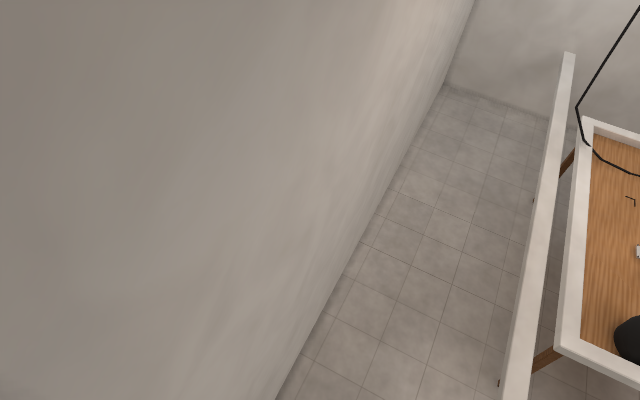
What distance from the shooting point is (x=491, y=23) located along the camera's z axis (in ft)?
11.923

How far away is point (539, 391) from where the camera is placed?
233.1cm

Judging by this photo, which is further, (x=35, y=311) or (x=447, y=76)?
(x=447, y=76)

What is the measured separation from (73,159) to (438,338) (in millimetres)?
2513

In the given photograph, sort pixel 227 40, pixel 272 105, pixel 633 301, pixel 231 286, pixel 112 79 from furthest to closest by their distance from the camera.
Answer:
pixel 633 301
pixel 231 286
pixel 272 105
pixel 227 40
pixel 112 79

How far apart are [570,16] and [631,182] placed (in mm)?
1685

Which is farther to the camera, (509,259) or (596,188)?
(509,259)

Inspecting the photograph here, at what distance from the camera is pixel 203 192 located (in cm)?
54.2

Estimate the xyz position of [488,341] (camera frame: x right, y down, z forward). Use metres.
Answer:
(1.056, 0.887, 2.495)

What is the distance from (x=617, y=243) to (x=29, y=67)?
8.543 ft

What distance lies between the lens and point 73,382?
450mm

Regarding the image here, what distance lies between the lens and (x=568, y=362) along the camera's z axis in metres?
2.456

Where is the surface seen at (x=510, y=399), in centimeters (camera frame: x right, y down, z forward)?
(76.5, 80.1, 159.8)

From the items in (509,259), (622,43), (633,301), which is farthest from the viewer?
(622,43)

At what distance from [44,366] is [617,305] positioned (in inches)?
89.80

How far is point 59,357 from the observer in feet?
1.347

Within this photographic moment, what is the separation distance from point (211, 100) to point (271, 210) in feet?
1.275

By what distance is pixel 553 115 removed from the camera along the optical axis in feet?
9.353

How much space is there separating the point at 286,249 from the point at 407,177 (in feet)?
7.937

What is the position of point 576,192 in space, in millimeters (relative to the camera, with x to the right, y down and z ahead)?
(1458, -43, 2262)

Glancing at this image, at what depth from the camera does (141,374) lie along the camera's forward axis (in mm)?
596

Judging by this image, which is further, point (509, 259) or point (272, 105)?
point (509, 259)

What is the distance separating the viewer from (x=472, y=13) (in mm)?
3649
